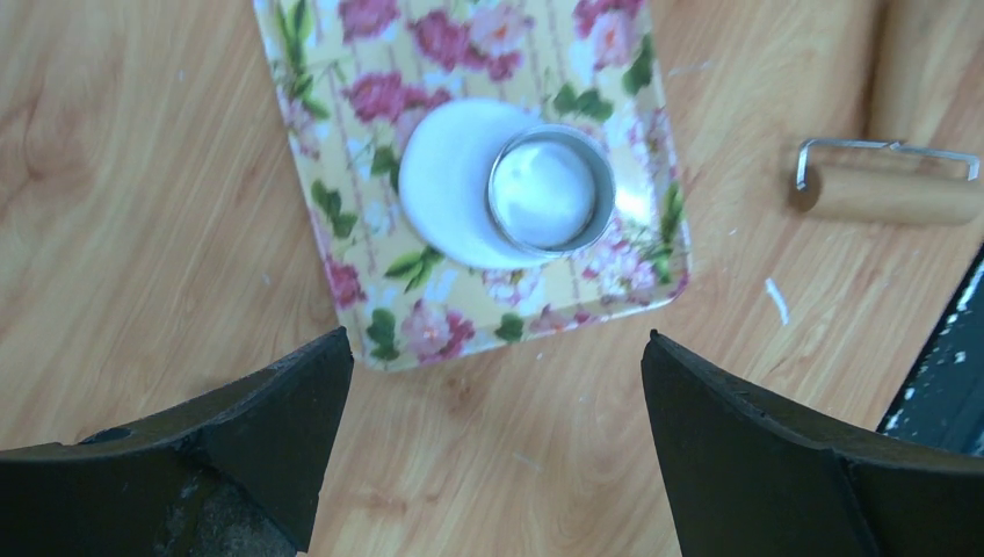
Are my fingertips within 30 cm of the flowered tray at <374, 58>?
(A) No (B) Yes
B

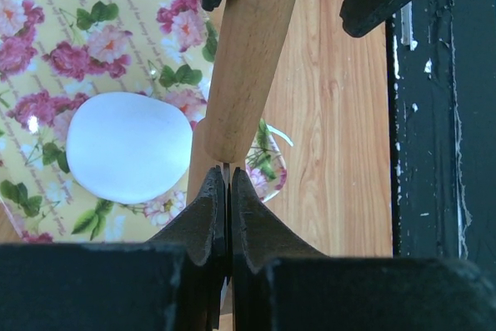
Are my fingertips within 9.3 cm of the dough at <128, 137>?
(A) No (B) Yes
A

